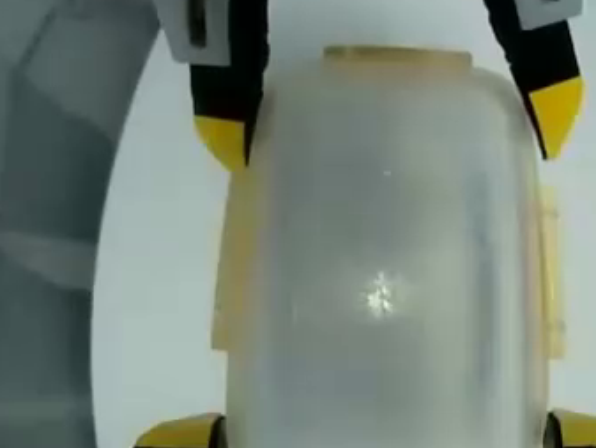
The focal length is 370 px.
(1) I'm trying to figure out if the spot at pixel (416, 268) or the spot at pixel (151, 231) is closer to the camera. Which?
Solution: Looking at the spot at pixel (416, 268) and the spot at pixel (151, 231), the camera sits closer to the spot at pixel (416, 268).
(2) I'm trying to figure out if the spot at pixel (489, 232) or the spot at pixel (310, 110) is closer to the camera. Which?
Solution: Looking at the spot at pixel (489, 232) and the spot at pixel (310, 110), the camera sits closer to the spot at pixel (489, 232).
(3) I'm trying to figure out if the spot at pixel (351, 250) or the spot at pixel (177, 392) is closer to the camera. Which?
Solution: Looking at the spot at pixel (351, 250) and the spot at pixel (177, 392), the camera sits closer to the spot at pixel (351, 250).
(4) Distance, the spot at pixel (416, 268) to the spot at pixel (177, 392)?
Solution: Taking depth into account, the spot at pixel (416, 268) and the spot at pixel (177, 392) are 14.5 centimetres apart.
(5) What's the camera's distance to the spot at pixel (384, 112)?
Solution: The range from the camera to the spot at pixel (384, 112) is 14.8 centimetres.
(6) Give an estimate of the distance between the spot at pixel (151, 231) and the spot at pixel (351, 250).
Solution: The real-world distance between the spot at pixel (151, 231) and the spot at pixel (351, 250) is approximately 13.4 centimetres.
